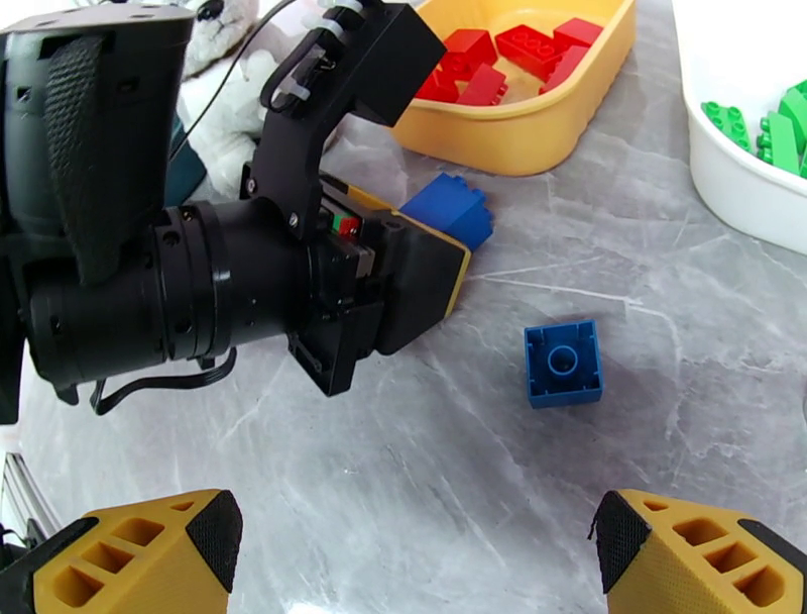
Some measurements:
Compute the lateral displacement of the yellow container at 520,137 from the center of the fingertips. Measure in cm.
right: 5.3 centimetres
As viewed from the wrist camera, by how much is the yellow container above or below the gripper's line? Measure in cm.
up: 7.0 centimetres
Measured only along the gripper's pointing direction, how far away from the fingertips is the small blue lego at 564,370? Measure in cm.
8.5 centimetres
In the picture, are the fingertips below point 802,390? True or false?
true
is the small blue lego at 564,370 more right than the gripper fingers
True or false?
true
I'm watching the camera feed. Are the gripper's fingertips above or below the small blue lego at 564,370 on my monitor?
below
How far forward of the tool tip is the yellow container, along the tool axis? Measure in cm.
16.6 centimetres
